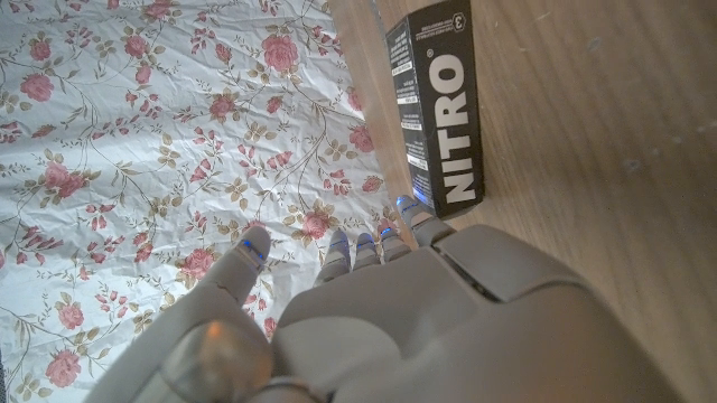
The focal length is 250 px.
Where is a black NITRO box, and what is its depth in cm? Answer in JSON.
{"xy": [429, 39], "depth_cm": 15.0}
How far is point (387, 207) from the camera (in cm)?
53.8
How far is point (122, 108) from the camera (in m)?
0.564
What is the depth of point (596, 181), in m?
0.110
